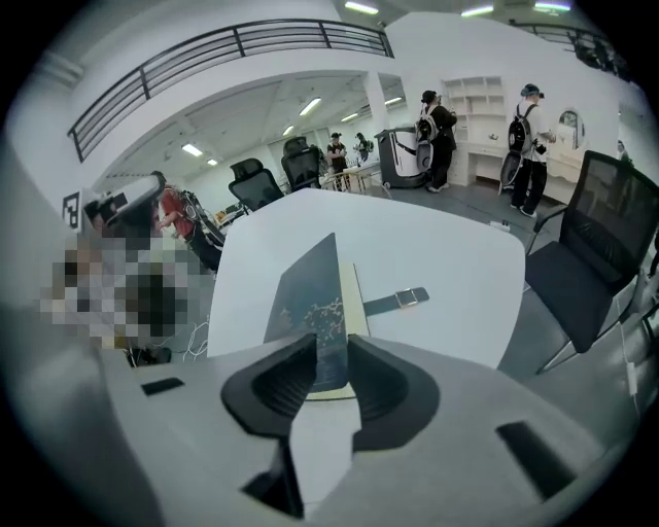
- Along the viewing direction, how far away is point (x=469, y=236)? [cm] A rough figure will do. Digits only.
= 25
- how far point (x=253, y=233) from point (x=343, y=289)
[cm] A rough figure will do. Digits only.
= 56
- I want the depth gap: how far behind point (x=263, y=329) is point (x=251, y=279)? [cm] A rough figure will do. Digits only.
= 13
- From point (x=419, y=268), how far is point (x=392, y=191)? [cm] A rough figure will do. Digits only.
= 298
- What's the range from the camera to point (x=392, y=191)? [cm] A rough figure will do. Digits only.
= 270
